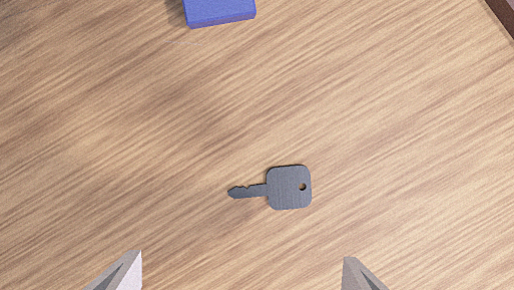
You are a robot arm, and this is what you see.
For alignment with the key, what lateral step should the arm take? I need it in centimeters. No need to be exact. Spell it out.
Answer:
right by two centimetres
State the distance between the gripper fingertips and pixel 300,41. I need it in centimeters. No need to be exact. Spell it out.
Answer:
eleven centimetres
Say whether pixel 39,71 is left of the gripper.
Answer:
yes
